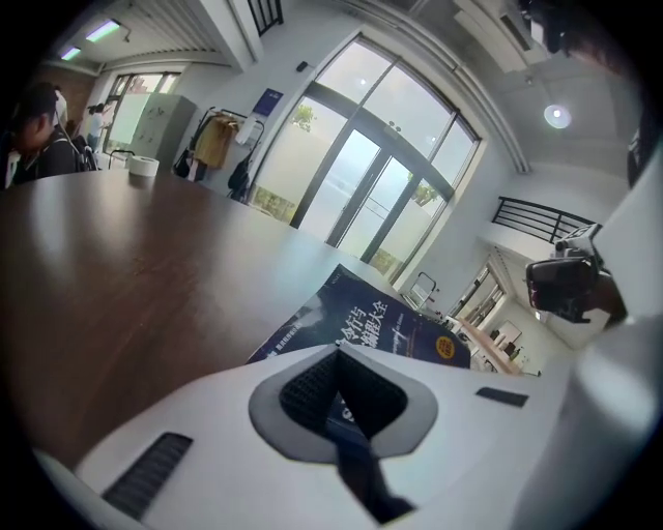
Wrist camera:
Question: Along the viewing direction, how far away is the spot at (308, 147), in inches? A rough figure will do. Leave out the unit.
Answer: 89

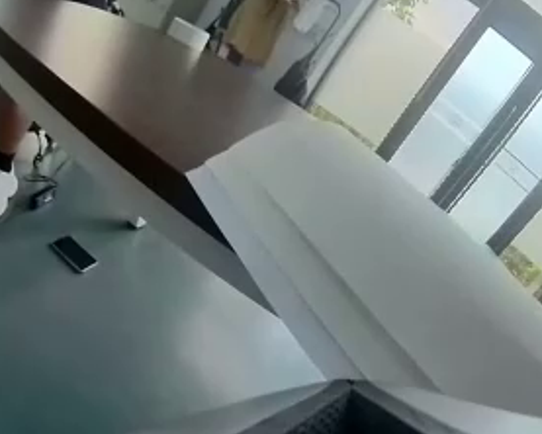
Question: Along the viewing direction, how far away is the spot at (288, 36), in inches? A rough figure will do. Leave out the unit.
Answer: 105

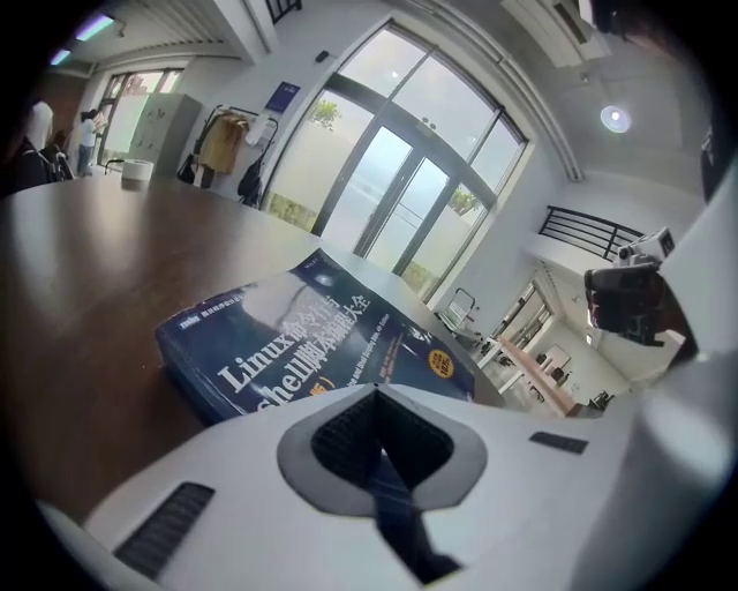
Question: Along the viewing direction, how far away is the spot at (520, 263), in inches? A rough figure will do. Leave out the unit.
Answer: 124

